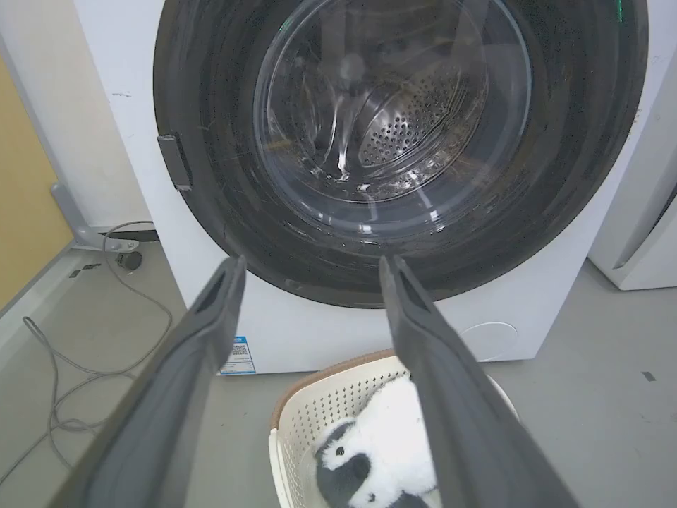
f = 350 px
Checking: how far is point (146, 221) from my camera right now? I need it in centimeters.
around 103.4 centimeters
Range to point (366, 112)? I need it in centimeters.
around 42.1 centimeters
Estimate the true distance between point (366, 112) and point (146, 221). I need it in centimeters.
around 88.4 centimeters
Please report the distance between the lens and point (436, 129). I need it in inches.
around 17.2 inches
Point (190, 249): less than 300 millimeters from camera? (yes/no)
no
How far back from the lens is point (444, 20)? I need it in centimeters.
around 34.8 centimeters
